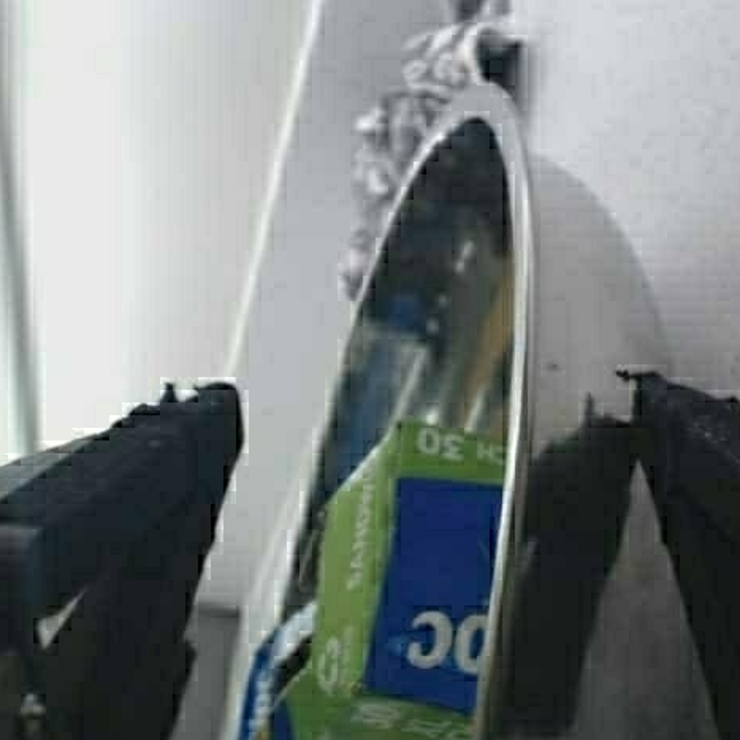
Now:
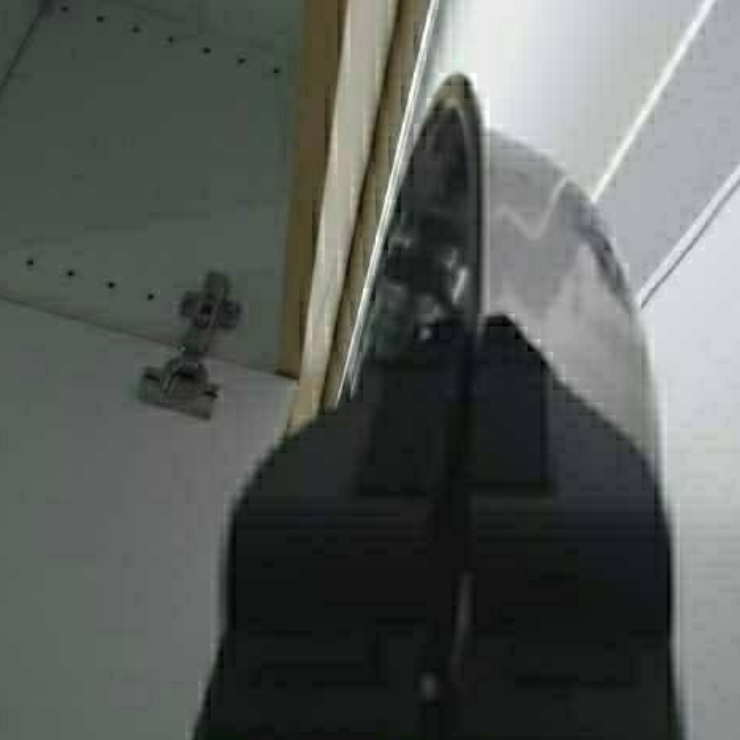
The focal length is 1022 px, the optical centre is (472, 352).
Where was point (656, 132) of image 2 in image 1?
[263, 347]
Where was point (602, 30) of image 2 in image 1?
[177, 257]
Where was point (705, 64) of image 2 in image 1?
[282, 285]
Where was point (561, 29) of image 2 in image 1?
[137, 257]
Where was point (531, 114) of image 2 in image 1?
[139, 336]
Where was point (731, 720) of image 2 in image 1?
out of view
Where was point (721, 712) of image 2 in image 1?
out of view
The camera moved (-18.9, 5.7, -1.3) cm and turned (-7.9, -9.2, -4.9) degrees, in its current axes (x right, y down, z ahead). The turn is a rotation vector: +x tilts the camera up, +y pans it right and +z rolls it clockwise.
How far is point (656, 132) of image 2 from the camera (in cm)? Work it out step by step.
Match in image 1: (263, 347)
Lens distortion: small
Without the rotation = (263, 347) rotated by (7.9, 9.2, 4.9) degrees = (436, 196)
Shift in x = 436 − 656 = -220 px
Pixels from centre = 436 − 472 = -36 px
Depth = (focal length × move right − pixels from centre × move ahead) / shift = (1022 × (-18.9) − (-36) × (-1.3)) / (-220) = (-19315.8 − 46.8) / (-220) = -19362.6 / (-220) = 88.0 cm
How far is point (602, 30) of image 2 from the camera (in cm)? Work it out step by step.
Match in image 1: (177, 257)
Lens distortion: small
Without the rotation = (177, 257) rotated by (7.9, 9.2, 4.9) degrees = (359, 99)
Shift in x = 359 − 602 = -243 px
Pixels from centre = 359 − 472 = -113 px
Depth = (focal length × move right − pixels from centre × move ahead) / shift = (1022 × (-18.9) − (-113) × (-1.3)) / (-243) = (-19315.8 − 146.9) / (-243) = -19462.7 / (-243) = 80.1 cm
